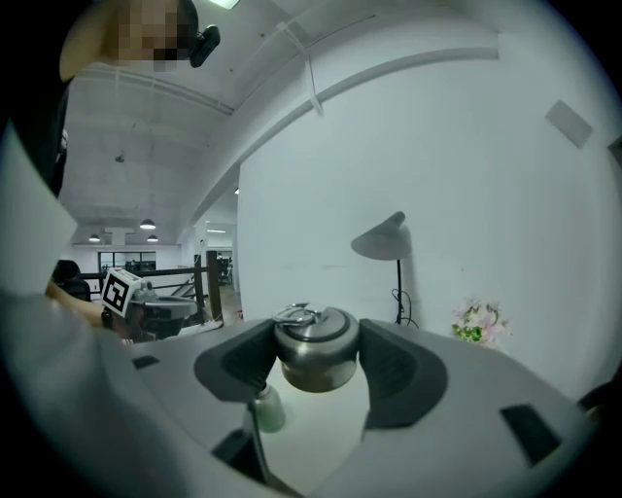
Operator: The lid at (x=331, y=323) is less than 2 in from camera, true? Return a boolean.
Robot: False
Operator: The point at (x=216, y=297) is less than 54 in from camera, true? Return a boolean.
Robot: False
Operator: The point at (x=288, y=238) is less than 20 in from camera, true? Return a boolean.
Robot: False
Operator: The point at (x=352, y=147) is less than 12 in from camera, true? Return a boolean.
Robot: False
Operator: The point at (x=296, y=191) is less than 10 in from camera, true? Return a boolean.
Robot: False
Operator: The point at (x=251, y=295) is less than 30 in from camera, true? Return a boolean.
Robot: False
